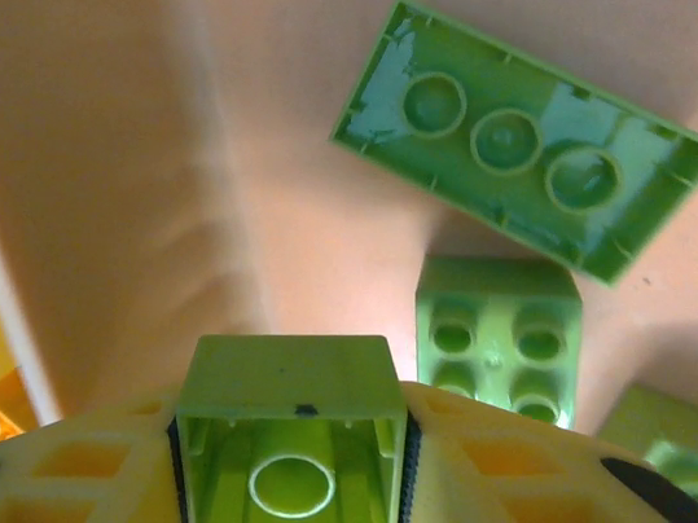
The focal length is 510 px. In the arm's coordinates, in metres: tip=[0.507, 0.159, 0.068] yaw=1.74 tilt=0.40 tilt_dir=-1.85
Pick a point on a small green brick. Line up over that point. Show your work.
Small green brick: pixel (293, 399)
Spot straight below the gripper: (293, 405)
Gap right in the image ≈ 0.005 m
Gap up in the image ≈ 0.012 m
Image right, in the arm's axes = (cos(yaw), sin(yaw)) = (cos(1.74), sin(1.74)) = (-0.168, 0.986)
Image up, in the arm's axes = (-sin(yaw), cos(yaw)) = (-0.986, -0.168)
Move = gap right × image right + gap up × image up = 0.005 × (-0.168, 0.986) + 0.012 × (-0.986, -0.168) = (-0.013, 0.003) m
Goal = tip + move = (0.507, 0.159) + (-0.013, 0.003) = (0.494, 0.162) m
Distance to move = √((-0.013)² + 0.003²) = 0.013 m
Lined up to begin with (within 0.02 m)? 0.013 < 0.02, so yes
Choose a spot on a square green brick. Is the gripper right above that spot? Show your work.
Square green brick: pixel (497, 335)
Spot straight below the gripper: (293, 405)
Gap right in the image ≈ 0.035 m
Gap up in the image ≈ 0.006 m
Image right, in the arm's axes = (cos(yaw), sin(yaw)) = (cos(1.74), sin(1.74)) = (-0.168, 0.986)
Image up, in the arm's axes = (-sin(yaw), cos(yaw)) = (-0.986, -0.168)
Move = gap right × image right + gap up × image up = 0.035 × (-0.168, 0.986) + 0.006 × (-0.986, -0.168) = (-0.012, 0.034) m
Goal = tip + move = (0.507, 0.159) + (-0.012, 0.034) = (0.495, 0.193) m
Distance to move = √((-0.012)² + 0.034²) = 0.036 m
Lined up (within 0.02 m)? 0.036 ≥ 0.02, so no
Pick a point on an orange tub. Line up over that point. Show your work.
Orange tub: pixel (91, 96)
Spot straight below the gripper: (293, 405)
Gap right in the image ≈ -0.048 m
Gap up in the image ≈ 0.055 m
Image right, in the arm's axes = (cos(yaw), sin(yaw)) = (cos(1.74), sin(1.74)) = (-0.168, 0.986)
Image up, in the arm's axes = (-sin(yaw), cos(yaw)) = (-0.986, -0.168)
Move = gap right × image right + gap up × image up = -0.048 × (-0.168, 0.986) + 0.055 × (-0.986, -0.168) = (-0.046, -0.057) m
Goal = tip + move = (0.507, 0.159) + (-0.046, -0.057) = (0.461, 0.102) m
Distance to move = √((-0.046)² + (-0.057)²) = 0.073 m
Lined up to begin with (within 0.02 m)? 0.073 ≥ 0.02, so no
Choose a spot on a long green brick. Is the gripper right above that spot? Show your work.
Long green brick: pixel (517, 140)
Spot straight below the gripper: (293, 405)
Gap right in the image ≈ 0.035 m
Gap up in the image ≈ 0.045 m
Image right, in the arm's axes = (cos(yaw), sin(yaw)) = (cos(1.74), sin(1.74)) = (-0.168, 0.986)
Image up, in the arm's axes = (-sin(yaw), cos(yaw)) = (-0.986, -0.168)
Move = gap right × image right + gap up × image up = 0.035 × (-0.168, 0.986) + 0.045 × (-0.986, -0.168) = (-0.050, 0.027) m
Goal = tip + move = (0.507, 0.159) + (-0.050, 0.027) = (0.457, 0.186) m
Distance to move = √((-0.050)² + 0.027²) = 0.057 m
Lined up (within 0.02 m)? 0.057 ≥ 0.02, so no
